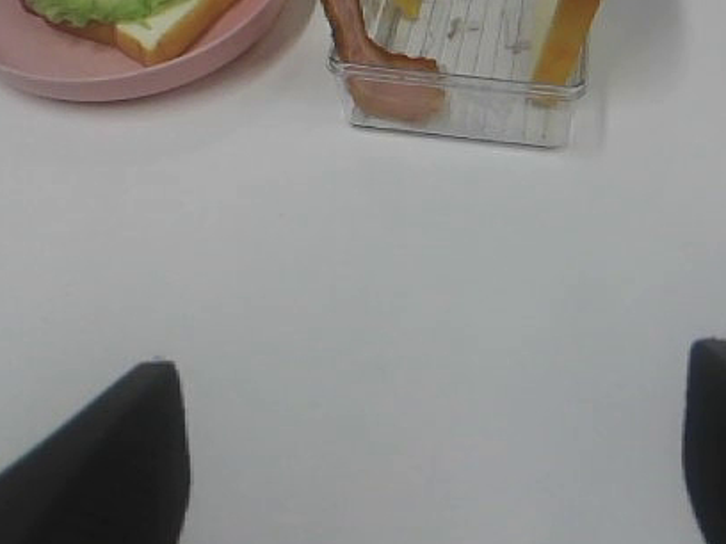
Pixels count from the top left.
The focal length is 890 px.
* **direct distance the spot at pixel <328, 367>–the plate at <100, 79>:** 20.4 cm
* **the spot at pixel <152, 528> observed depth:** 11.0 cm
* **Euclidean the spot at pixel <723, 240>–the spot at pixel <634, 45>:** 14.6 cm
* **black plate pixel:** black plate not found
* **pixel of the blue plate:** no blue plate in this image
